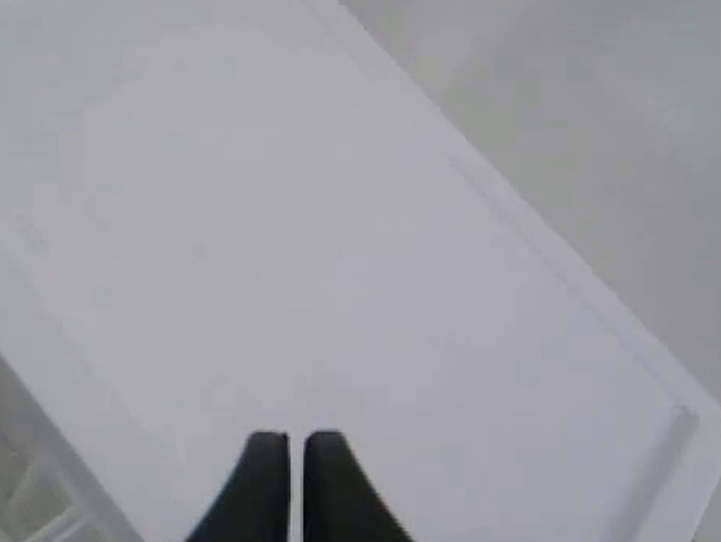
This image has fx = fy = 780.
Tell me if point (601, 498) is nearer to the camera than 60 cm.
yes
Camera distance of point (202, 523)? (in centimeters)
8.7 cm
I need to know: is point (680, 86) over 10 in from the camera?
yes
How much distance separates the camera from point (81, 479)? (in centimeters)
22.2 cm
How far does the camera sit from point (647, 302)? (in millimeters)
619 mm
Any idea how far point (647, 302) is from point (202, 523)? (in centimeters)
58.2 cm
